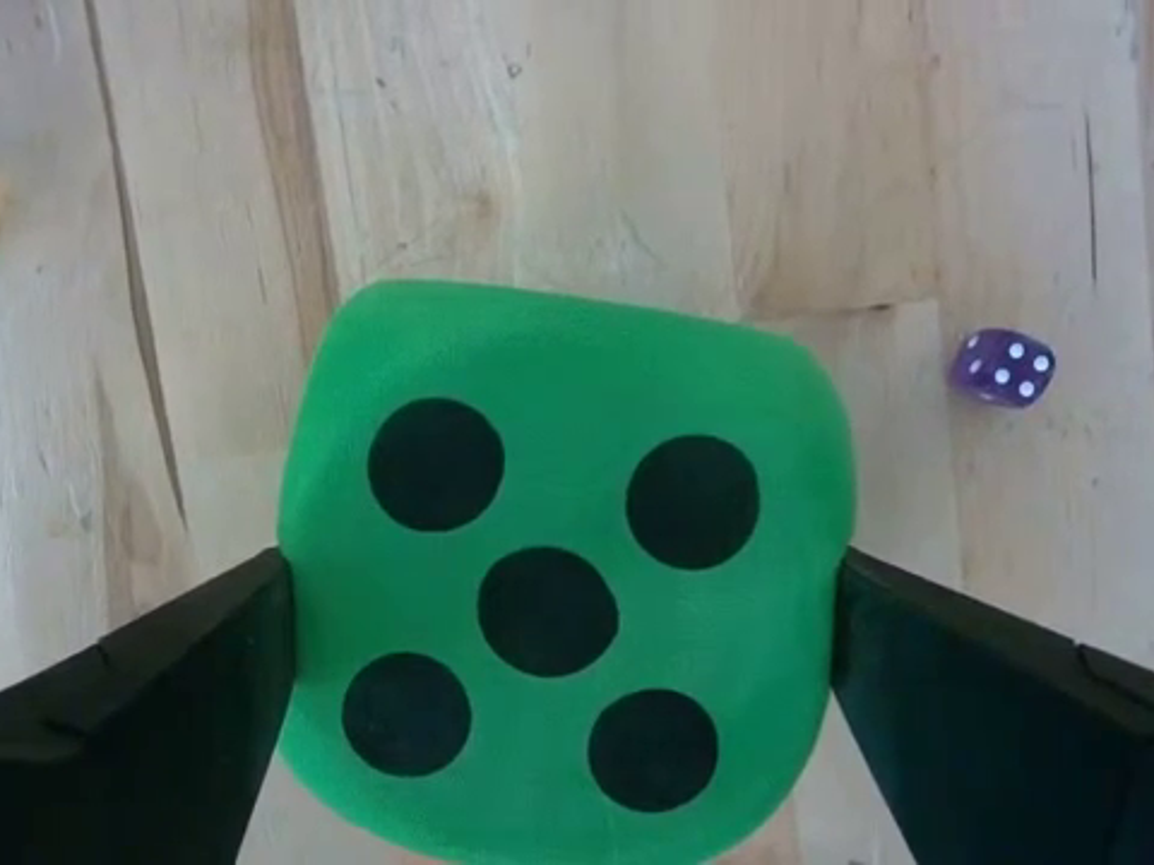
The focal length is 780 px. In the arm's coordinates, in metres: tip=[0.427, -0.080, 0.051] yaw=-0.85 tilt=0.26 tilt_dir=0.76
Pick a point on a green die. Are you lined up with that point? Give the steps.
Green die: at (563, 565)
Going straight down, the gripper lands at: (564, 574)
Offset right in the image ~ 0.000 m
Offset up in the image ~ 0.004 m
Image right, in the arm's axes = (cos(yaw), sin(yaw)) = (cos(-0.85), sin(-0.85)) = (0.660, -0.751)
Image up, in the arm's axes = (-sin(yaw), cos(yaw)) = (0.751, 0.660)
Move = offset right * image right + offset up * image up = 0.000 * (0.660, -0.751) + 0.004 * (0.751, 0.660) = (0.003, 0.003) m
Target = tip + move = (0.427, -0.080) + (0.003, 0.003) = (0.430, -0.077) m
Distance to move = sqrt(0.003**2 + 0.003**2) = 0.004 m
Lined up (within 0.02 m)? 0.004 < 0.02, so yes
